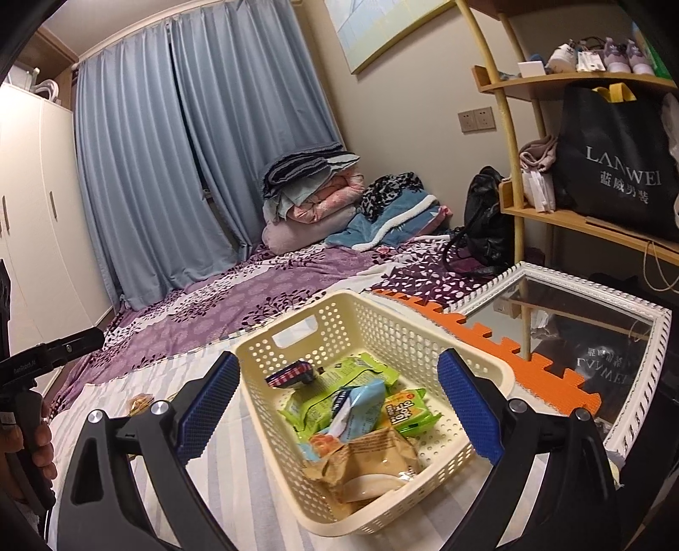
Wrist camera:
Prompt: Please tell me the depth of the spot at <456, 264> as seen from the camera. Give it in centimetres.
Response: Approximately 80.7 centimetres

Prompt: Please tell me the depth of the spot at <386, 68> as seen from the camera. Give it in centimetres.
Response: Approximately 100.9 centimetres

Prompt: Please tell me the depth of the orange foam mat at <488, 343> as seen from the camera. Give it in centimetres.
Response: Approximately 33.0 centimetres

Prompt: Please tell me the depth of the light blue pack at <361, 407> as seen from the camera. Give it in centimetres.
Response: Approximately 22.3 centimetres

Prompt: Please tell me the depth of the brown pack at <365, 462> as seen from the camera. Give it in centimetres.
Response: Approximately 15.9 centimetres

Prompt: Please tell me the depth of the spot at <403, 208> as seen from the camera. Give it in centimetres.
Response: Approximately 118.9 centimetres

